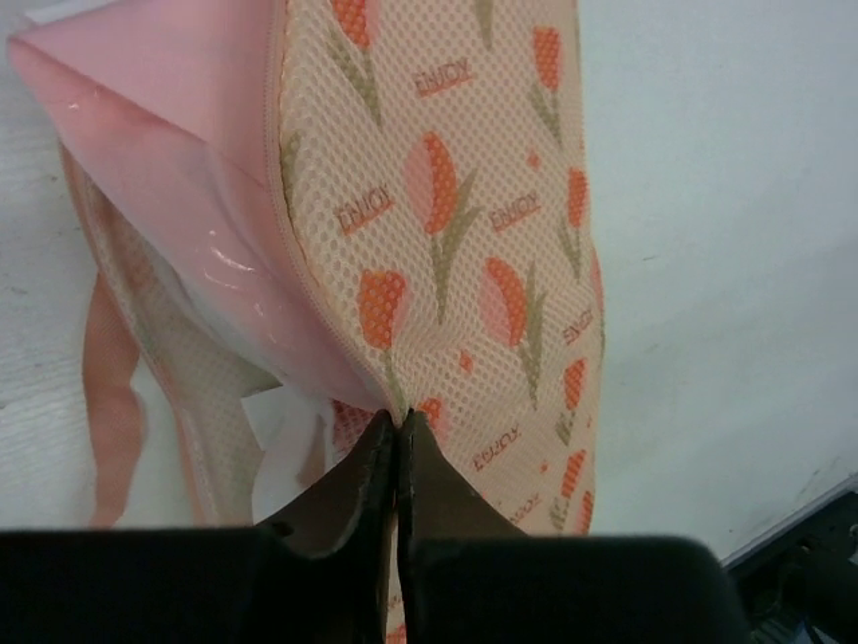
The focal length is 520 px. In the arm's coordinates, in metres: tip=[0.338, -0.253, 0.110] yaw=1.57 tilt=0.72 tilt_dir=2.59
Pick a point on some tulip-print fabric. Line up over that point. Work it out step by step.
Tulip-print fabric: at (436, 187)
Spot straight below the gripper: (326, 333)
Offset right in the image: about 0.017 m
Offset up in the image: about 0.062 m
Image right, in the arm's axes = (cos(yaw), sin(yaw)) = (cos(1.57), sin(1.57)) = (0.001, 1.000)
Image up, in the arm's axes = (-sin(yaw), cos(yaw)) = (-1.000, 0.001)
Move = offset right * image right + offset up * image up = 0.017 * (0.001, 1.000) + 0.062 * (-1.000, 0.001) = (-0.062, 0.017) m
Target = tip + move = (0.338, -0.253) + (-0.062, 0.017) = (0.276, -0.236) m
Distance to move = sqrt((-0.062)^2 + 0.017^2) = 0.064 m
Lined up to begin with (within 0.02 m)? 0.064 >= 0.02, so no
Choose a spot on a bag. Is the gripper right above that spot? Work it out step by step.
Bag: at (331, 195)
Spot straight below the gripper: (326, 333)
Offset right in the image: about -0.018 m
Offset up in the image: about 0.060 m
Image right, in the arm's axes = (cos(yaw), sin(yaw)) = (cos(1.57), sin(1.57)) = (0.001, 1.000)
Image up, in the arm's axes = (-sin(yaw), cos(yaw)) = (-1.000, 0.001)
Move = offset right * image right + offset up * image up = -0.018 * (0.001, 1.000) + 0.060 * (-1.000, 0.001) = (-0.060, -0.018) m
Target = tip + move = (0.338, -0.253) + (-0.060, -0.018) = (0.278, -0.271) m
Distance to move = sqrt((-0.060)^2 + (-0.018)^2) = 0.063 m
Lined up (within 0.02 m)? 0.063 >= 0.02, so no
